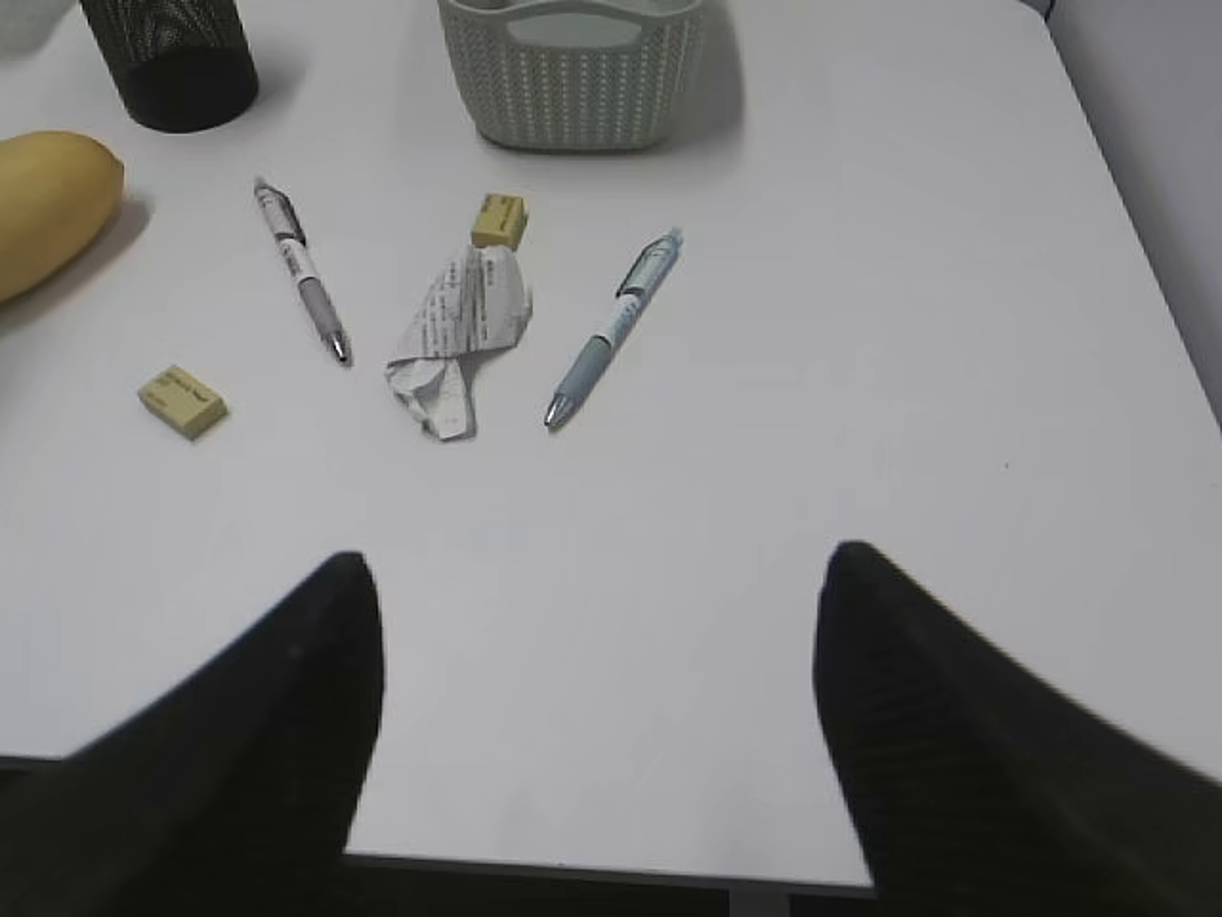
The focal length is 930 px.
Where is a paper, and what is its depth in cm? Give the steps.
Location: (478, 304)
Edges: (418, 421), (505, 248)
Apparent size = sqrt((505 - 418)^2 + (421 - 248)^2) = 194 px
Real size: about 9.3 cm
Depth = focal length * real size / apparent size = 930 * 9.3 / 194 = 44.6 cm
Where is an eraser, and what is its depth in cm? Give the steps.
Location: (176, 396)
Edges: (152, 379), (212, 424)
Apparent size = sqrt((212 - 152)^2 + (424 - 379)^2) = 75 px
Real size: about 3.4 cm
Depth = focal length * real size / apparent size = 930 * 3.4 / 75 = 42.2 cm
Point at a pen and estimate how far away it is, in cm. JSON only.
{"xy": [659, 256], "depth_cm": 47.7}
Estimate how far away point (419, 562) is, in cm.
37.4
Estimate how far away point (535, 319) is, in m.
0.458
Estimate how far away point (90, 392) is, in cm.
42.4
